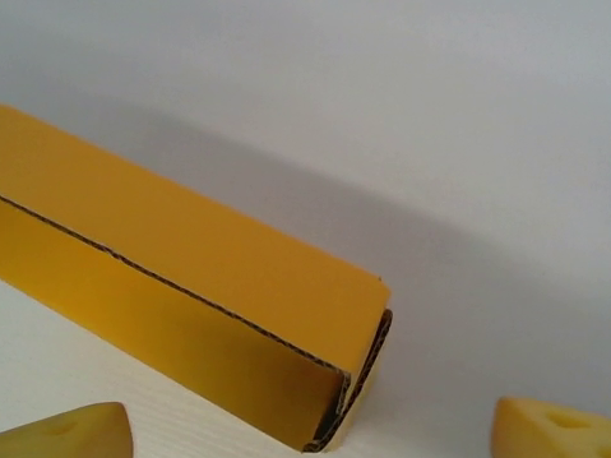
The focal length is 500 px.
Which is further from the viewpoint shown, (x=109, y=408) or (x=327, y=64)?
(x=327, y=64)

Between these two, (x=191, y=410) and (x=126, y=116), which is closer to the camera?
(x=191, y=410)

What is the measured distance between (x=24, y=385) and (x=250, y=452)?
0.112m

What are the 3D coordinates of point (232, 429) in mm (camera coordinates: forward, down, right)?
(217, 88, -32)

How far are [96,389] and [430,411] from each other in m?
0.152

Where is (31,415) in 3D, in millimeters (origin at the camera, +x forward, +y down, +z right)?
(225, 85, -126)

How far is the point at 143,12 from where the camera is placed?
0.324m

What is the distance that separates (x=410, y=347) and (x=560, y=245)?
9.0 centimetres

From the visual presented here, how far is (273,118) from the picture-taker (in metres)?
0.282

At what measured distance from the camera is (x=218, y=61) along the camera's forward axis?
302 mm

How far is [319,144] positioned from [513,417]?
20.5 centimetres

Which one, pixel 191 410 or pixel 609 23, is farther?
pixel 609 23

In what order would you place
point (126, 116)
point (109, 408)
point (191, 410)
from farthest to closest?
point (126, 116) > point (191, 410) > point (109, 408)

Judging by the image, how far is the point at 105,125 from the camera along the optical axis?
0.289m

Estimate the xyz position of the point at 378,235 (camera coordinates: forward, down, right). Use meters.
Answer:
(0.249, 0.003, 0.036)

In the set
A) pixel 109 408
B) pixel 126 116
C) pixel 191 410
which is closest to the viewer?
pixel 109 408

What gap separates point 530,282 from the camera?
0.234 m

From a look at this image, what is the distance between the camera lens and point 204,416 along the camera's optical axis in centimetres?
22.0

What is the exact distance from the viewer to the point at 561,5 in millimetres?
301

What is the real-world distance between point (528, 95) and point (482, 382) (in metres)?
0.161

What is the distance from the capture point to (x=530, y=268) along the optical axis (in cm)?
23.7

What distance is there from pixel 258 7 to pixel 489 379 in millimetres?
256

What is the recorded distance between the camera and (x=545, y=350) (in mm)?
221
